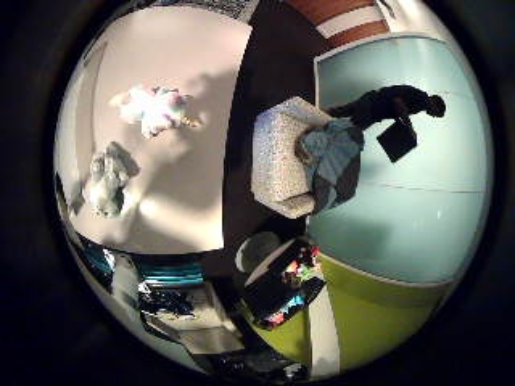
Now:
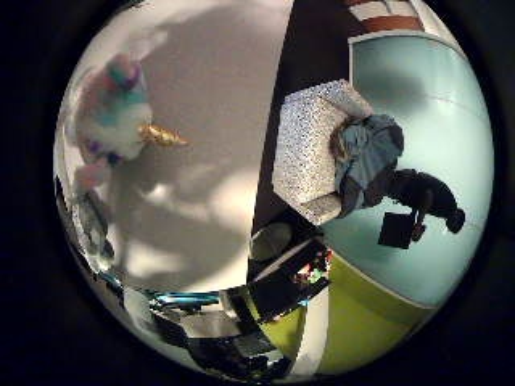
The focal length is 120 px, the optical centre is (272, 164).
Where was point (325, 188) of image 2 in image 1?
[299, 189]
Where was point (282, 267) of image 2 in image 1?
[269, 270]
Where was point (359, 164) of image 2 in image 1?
[325, 164]
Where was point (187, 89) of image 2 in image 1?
[192, 108]
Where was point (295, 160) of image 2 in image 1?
[268, 167]
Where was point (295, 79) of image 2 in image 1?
[265, 101]
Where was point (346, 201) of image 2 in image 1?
[319, 197]
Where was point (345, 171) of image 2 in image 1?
[313, 171]
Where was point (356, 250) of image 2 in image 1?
[347, 249]
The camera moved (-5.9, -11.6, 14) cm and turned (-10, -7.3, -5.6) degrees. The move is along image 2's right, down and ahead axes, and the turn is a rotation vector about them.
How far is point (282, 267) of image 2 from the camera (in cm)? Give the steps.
In image 1: (269, 270)
Lens distortion: too large to triangulate
Estimated depth ≈ 72.0 cm
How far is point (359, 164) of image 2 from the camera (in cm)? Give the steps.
In image 1: (325, 164)
Lens distortion: too large to triangulate
Estimated depth ≈ 77.6 cm
